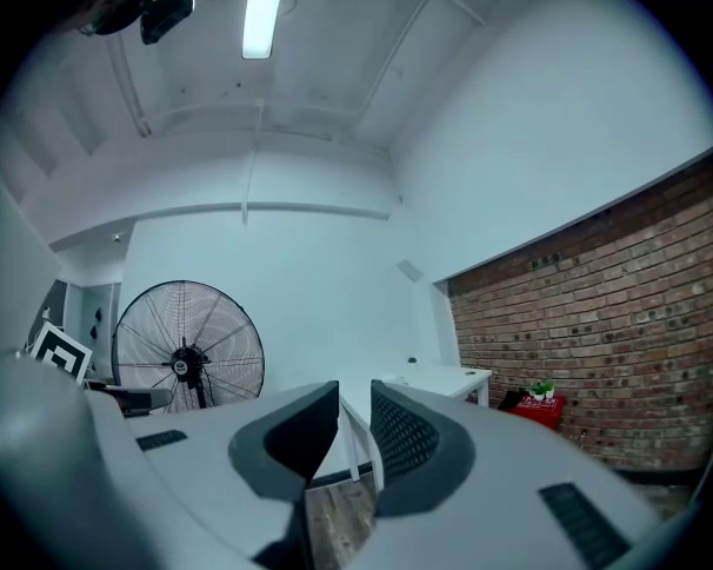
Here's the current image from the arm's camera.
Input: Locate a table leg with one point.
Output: 348,443
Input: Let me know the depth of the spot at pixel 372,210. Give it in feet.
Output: 4.9 ft
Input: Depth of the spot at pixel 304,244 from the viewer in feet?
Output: 4.2 ft
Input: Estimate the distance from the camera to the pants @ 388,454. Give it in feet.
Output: not in this picture
